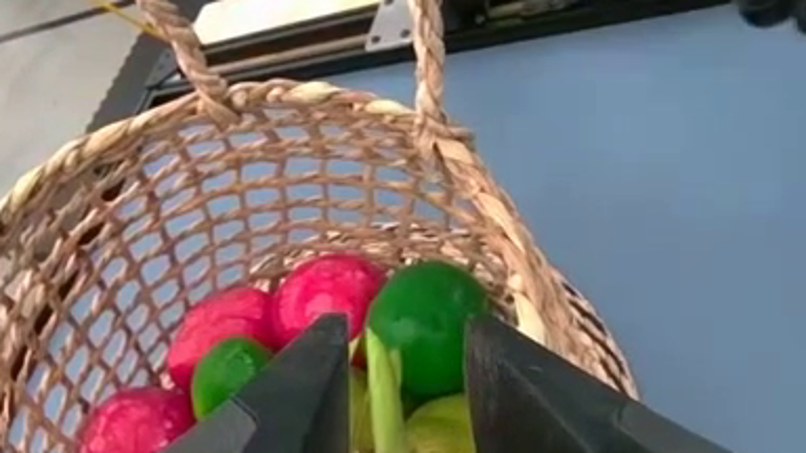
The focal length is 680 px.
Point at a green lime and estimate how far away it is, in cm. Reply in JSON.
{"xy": [234, 359], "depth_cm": 38.2}
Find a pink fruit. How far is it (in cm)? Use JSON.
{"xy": [141, 420], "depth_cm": 39.9}
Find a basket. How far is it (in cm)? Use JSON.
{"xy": [351, 173], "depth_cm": 41.3}
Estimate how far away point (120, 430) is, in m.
0.395
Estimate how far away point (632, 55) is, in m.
0.514
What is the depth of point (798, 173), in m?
0.403
